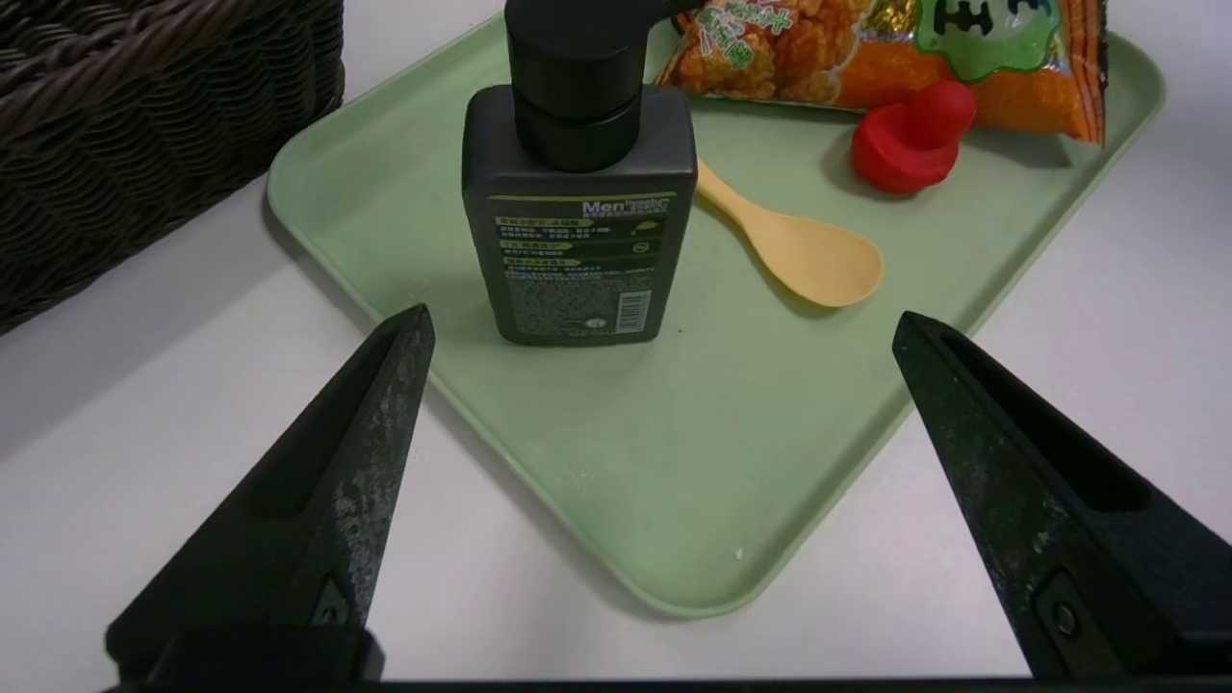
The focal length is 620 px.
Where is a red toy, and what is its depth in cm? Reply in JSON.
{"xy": [909, 133], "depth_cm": 27.0}
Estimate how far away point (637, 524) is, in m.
0.222
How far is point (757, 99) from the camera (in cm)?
29.5
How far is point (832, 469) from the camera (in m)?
0.234
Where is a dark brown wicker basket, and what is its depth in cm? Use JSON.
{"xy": [160, 89], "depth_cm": 20.0}
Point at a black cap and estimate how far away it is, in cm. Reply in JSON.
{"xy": [575, 37], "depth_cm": 13.1}
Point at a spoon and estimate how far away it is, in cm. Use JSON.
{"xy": [823, 258], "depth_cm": 26.4}
